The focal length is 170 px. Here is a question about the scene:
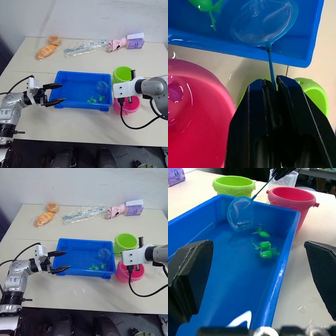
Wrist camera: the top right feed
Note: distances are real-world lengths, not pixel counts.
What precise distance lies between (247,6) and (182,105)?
12.6 centimetres

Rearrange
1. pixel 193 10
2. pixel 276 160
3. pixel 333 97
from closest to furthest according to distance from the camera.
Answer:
1. pixel 276 160
2. pixel 193 10
3. pixel 333 97

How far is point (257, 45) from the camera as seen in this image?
0.16m

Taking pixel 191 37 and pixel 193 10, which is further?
pixel 193 10

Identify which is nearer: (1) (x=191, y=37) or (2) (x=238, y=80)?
(1) (x=191, y=37)

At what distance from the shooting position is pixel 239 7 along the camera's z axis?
0.657ft

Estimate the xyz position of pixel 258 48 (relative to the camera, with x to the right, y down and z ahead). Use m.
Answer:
(0.006, -0.037, 0.175)

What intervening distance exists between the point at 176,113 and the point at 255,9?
13.6 centimetres

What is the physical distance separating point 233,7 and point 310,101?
168 millimetres

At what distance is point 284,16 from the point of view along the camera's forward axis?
0.539 feet

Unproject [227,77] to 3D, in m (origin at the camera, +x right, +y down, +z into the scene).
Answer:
(-0.030, -0.009, 0.208)

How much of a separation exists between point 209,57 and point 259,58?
55 mm

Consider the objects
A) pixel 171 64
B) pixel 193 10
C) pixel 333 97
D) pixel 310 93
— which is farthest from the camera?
pixel 333 97

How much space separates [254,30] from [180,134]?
13.1cm

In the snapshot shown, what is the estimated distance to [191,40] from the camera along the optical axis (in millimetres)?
120

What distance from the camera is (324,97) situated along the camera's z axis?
249 mm

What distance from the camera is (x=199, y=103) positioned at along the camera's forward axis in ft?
0.58

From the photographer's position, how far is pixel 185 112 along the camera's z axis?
0.18m

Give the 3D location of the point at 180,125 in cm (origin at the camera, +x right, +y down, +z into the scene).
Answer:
(-7.4, 4.3, 17.9)

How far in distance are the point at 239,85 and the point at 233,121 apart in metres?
0.16

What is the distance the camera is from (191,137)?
17.3 centimetres

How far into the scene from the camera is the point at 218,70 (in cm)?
19.7

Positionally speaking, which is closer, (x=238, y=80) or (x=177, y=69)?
(x=177, y=69)
